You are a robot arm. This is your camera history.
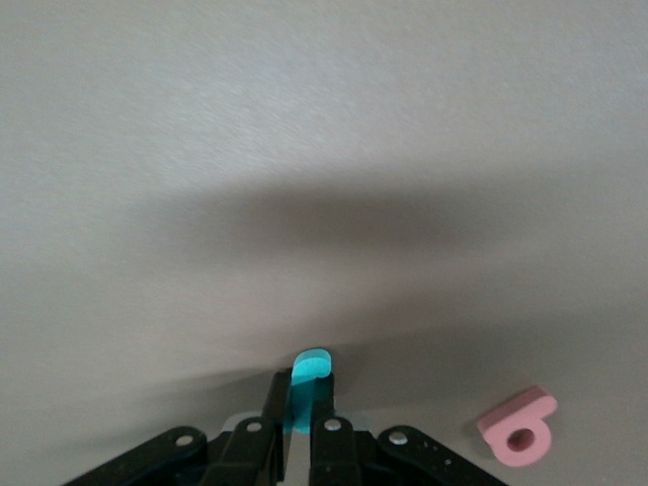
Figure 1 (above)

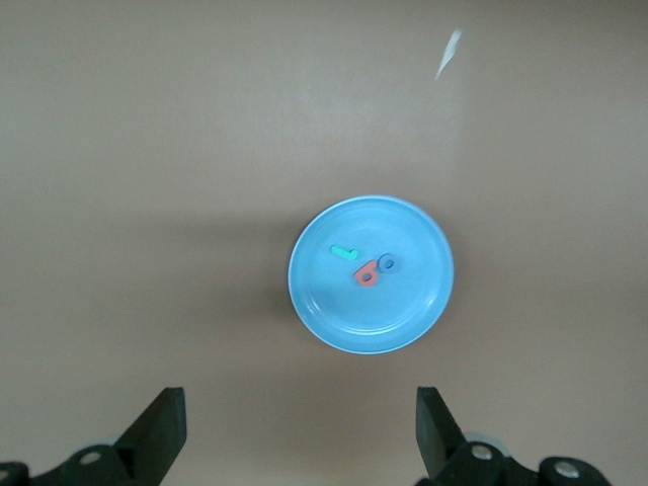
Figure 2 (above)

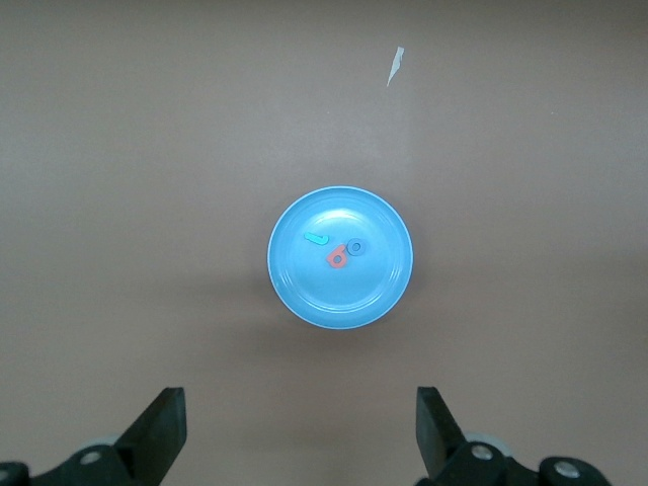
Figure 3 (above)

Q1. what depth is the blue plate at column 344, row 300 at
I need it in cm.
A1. About 55.7 centimetres

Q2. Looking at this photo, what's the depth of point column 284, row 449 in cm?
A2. About 59.2 centimetres

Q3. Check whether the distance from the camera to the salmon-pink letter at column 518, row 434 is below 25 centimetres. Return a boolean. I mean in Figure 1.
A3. True

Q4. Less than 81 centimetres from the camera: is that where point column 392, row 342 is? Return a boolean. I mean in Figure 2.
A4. True

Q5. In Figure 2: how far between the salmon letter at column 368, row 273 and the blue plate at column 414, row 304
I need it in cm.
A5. About 7.1 centimetres

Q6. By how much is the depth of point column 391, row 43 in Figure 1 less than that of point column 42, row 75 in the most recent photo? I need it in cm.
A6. 38.7 centimetres

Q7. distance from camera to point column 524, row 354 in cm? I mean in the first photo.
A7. About 16.1 centimetres

